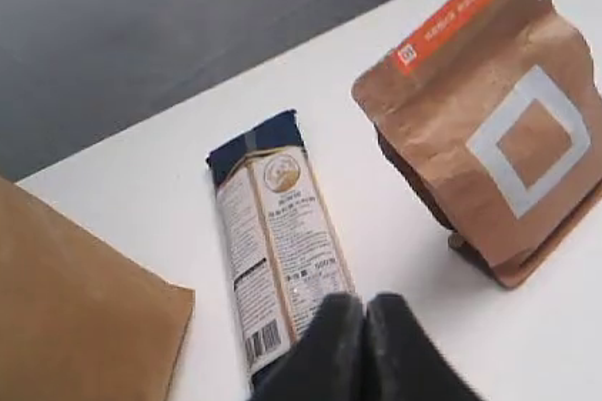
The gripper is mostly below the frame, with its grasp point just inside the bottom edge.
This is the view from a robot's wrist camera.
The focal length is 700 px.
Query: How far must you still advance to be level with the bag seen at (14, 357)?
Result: Roughly 8.8 in.
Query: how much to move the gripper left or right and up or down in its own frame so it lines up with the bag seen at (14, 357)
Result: It's 7.1 in to the left and 5.8 in down.
